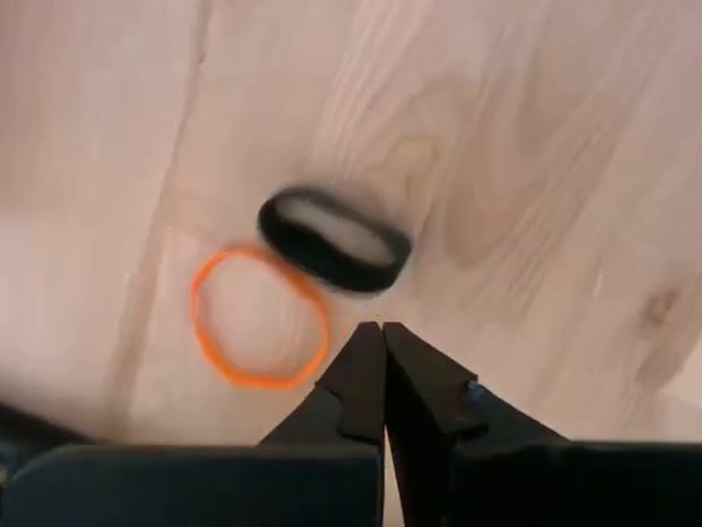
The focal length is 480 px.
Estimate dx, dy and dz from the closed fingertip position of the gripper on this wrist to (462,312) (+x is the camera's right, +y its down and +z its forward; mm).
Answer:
(36, -2, 70)

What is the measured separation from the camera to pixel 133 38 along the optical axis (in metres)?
0.16

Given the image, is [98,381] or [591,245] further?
[98,381]

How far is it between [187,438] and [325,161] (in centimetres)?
14.4

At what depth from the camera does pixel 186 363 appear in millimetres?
205

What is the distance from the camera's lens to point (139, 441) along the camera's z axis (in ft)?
0.73

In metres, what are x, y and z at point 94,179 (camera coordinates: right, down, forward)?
(-0.101, -0.033, 0.183)

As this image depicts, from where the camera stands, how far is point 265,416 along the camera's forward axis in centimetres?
20.8

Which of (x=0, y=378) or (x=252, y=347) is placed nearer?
(x=252, y=347)

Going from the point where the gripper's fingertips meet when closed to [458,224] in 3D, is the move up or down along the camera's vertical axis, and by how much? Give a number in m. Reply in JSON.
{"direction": "up", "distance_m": 0.034}

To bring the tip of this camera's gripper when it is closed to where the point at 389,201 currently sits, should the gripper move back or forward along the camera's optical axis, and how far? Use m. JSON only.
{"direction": "forward", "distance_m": 0.061}

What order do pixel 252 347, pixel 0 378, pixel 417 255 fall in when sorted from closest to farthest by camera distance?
pixel 417 255, pixel 252 347, pixel 0 378

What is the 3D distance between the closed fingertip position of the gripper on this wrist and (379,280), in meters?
0.06

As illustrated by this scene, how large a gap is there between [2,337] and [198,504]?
0.23m

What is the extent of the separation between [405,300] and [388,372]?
100 mm

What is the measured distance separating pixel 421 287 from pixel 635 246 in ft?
0.24

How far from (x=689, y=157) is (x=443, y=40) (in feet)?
0.28

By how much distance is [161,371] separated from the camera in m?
0.21

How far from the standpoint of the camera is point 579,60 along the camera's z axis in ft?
0.49

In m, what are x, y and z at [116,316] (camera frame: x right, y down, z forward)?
(-0.102, 0.023, 0.202)

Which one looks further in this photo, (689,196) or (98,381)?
(98,381)

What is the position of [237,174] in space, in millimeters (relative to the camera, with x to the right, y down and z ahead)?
(-42, -33, 175)

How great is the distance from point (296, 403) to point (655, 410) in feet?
0.46

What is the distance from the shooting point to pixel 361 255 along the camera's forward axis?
0.17 m

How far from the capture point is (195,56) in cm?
16.3

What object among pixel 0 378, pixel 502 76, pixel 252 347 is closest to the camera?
pixel 502 76

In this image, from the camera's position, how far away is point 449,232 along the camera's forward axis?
17.1 centimetres
